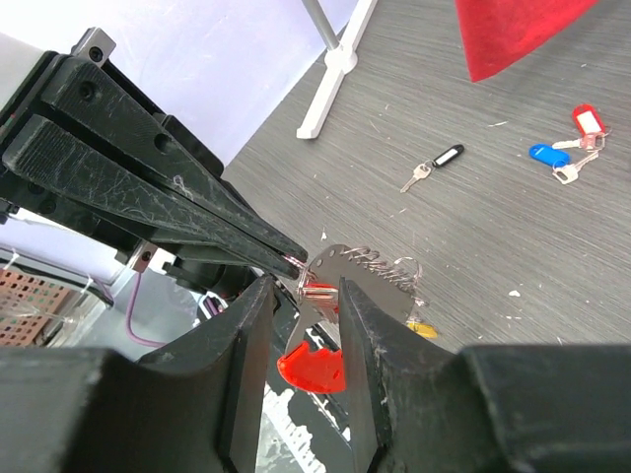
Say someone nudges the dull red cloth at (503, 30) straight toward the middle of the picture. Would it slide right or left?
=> left
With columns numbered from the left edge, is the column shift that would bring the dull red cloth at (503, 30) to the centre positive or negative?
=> negative
